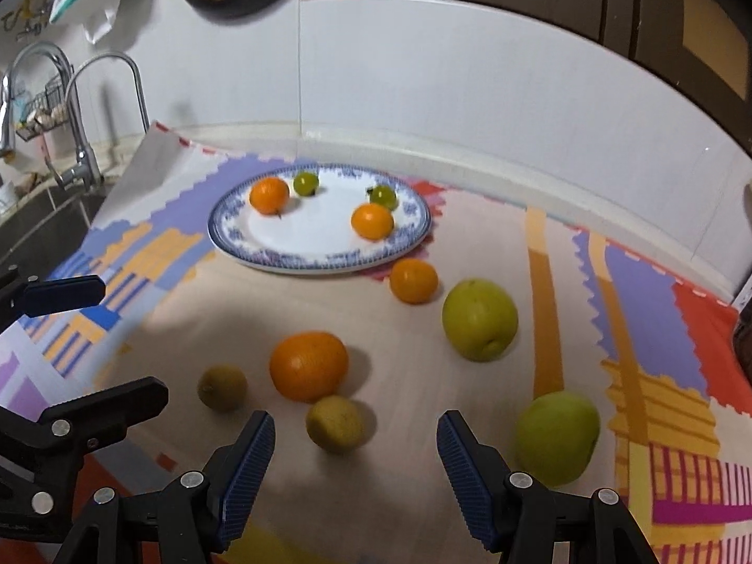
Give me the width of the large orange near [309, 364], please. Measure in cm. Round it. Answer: 4 cm.
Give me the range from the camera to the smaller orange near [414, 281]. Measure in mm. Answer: 214 mm.
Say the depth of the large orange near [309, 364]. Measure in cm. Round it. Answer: 15 cm.
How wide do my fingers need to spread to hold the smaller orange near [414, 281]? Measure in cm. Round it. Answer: 3 cm.
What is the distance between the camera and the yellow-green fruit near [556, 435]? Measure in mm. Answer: 123 mm.
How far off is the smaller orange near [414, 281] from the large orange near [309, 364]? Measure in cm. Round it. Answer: 10 cm.
